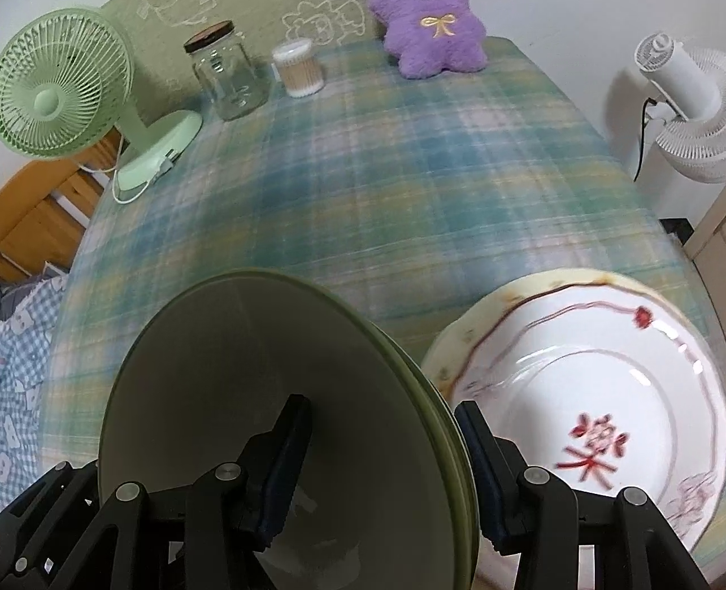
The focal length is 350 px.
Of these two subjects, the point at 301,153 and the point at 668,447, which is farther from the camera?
the point at 301,153

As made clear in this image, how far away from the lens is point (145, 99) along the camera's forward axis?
1.570 ft

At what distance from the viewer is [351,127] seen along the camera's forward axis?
35.5 centimetres

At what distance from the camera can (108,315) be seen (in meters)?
0.31

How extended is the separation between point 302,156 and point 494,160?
194 millimetres

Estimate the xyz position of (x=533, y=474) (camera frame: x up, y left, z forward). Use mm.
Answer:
(-43, -41, 69)

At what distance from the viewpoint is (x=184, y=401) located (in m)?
0.11

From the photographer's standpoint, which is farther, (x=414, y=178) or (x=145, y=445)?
(x=414, y=178)

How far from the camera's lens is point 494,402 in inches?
6.30

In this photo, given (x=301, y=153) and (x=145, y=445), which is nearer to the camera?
(x=145, y=445)

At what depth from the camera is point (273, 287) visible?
0.09 metres

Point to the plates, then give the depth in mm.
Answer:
(600, 401), 156 mm

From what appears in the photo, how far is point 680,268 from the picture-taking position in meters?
0.20

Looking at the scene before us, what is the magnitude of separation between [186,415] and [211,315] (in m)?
0.04

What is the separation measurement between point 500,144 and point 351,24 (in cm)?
35.1

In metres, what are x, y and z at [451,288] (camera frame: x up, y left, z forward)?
(0.005, -0.062, 0.239)

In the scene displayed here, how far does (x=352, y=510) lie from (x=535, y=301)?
13.7 centimetres

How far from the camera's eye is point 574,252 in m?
0.23
